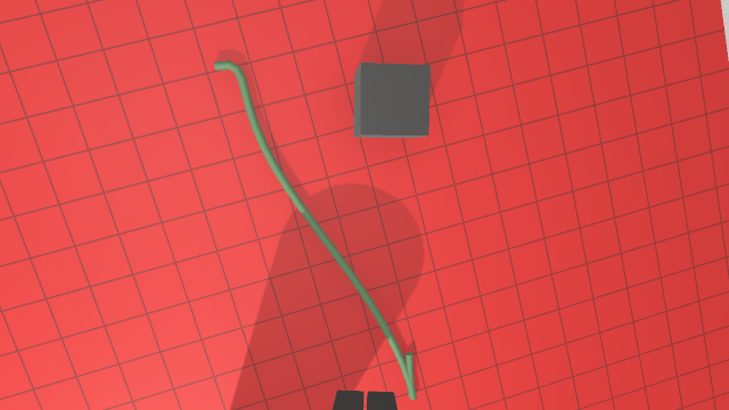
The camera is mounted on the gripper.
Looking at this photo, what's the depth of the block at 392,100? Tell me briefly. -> Maybe 25.2 centimeters.
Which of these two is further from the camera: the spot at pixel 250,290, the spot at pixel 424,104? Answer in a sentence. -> It's the spot at pixel 250,290.
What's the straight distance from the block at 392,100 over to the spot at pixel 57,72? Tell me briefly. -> approx 20.6 centimeters
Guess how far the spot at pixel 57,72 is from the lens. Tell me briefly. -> Estimated at 26.7 centimeters.
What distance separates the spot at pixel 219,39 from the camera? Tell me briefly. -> Somewhere near 27.6 centimeters.
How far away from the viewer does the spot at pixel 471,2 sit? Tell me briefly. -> Around 29.1 centimeters.
